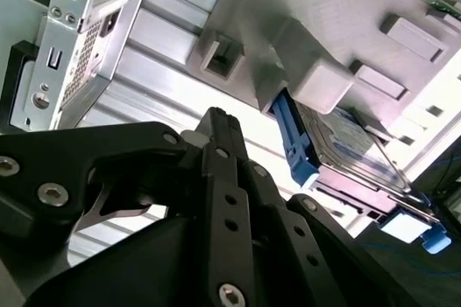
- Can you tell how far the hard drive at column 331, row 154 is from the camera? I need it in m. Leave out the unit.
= 0.231
